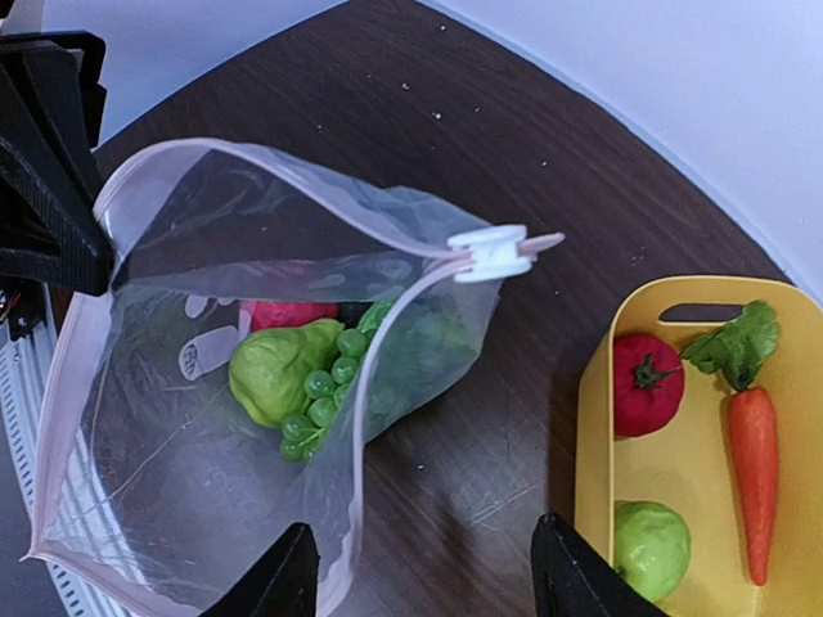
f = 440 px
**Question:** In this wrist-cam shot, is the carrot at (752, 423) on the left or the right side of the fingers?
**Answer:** right

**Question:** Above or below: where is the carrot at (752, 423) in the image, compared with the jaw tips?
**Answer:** above

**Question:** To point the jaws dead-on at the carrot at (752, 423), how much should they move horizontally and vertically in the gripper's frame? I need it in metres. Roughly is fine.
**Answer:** right: 0.27 metres, down: 0.11 metres

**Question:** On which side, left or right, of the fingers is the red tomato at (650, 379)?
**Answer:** right

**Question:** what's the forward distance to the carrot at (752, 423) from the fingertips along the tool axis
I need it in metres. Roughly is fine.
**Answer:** 0.15 metres

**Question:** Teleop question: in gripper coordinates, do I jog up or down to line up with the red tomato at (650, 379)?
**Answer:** down

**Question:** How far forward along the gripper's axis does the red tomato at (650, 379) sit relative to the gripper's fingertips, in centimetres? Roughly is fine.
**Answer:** 17 centimetres

